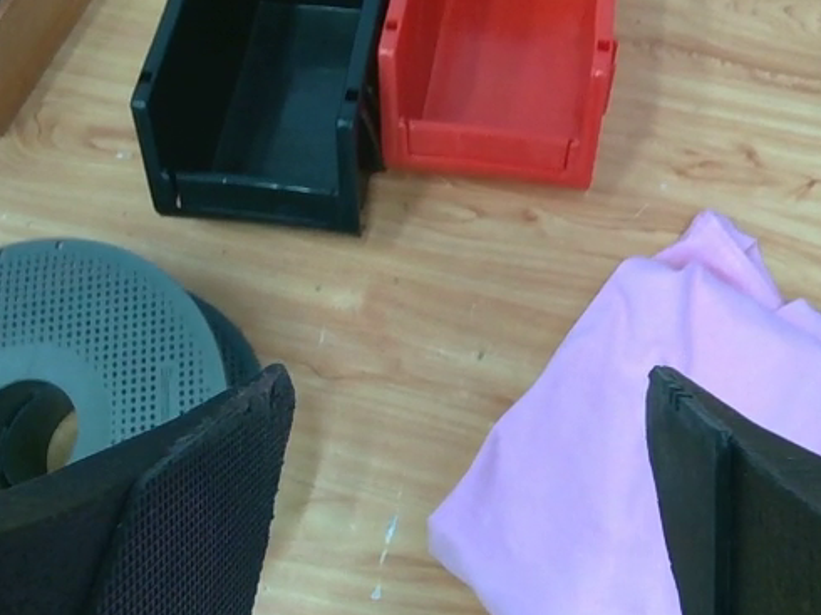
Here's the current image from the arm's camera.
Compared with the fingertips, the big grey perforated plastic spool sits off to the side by 8 inches left.
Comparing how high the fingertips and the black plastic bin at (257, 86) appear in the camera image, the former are lower.
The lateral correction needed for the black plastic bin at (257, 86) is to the left.
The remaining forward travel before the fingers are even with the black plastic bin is 13 inches.
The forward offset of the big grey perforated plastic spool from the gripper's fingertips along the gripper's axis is 5 inches.
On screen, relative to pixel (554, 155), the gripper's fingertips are lower.
